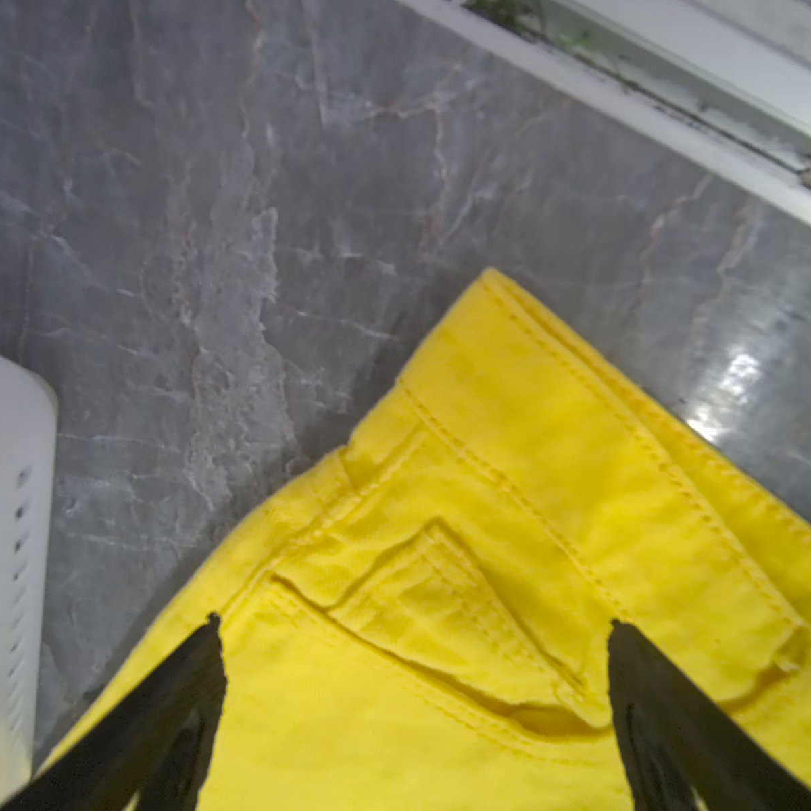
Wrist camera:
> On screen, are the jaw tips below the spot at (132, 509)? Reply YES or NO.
YES
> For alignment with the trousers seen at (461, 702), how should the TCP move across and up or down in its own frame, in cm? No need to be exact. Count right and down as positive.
2, 5
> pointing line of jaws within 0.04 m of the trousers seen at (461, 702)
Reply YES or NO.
NO
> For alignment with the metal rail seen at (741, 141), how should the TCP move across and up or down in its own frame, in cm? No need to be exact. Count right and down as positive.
7, -9
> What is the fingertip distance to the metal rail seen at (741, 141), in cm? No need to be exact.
12
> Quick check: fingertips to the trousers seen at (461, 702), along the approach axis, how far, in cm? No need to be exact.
2
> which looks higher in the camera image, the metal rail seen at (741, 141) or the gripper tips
the metal rail seen at (741, 141)
